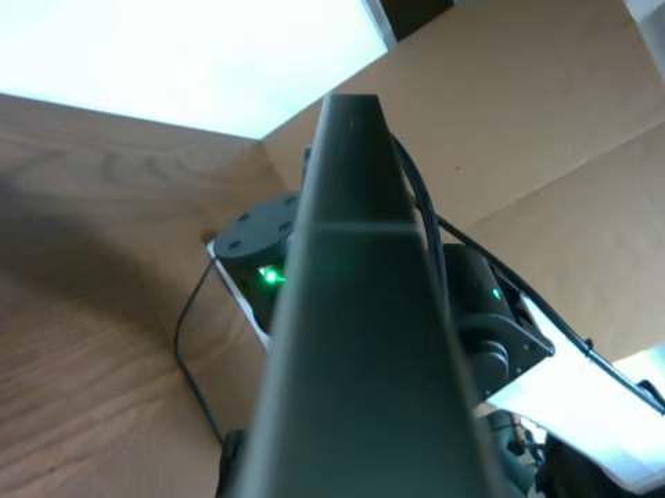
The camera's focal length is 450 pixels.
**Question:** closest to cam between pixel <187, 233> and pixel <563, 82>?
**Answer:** pixel <187, 233>

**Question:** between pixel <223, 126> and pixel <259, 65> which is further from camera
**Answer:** pixel <223, 126>

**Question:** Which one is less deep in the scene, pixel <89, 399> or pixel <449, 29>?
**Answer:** pixel <89, 399>

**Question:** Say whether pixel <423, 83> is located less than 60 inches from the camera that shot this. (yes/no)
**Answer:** yes

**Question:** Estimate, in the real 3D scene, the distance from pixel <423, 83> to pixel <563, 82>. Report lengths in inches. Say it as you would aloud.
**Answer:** eleven inches

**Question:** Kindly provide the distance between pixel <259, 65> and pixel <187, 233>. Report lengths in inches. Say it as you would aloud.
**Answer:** twelve inches

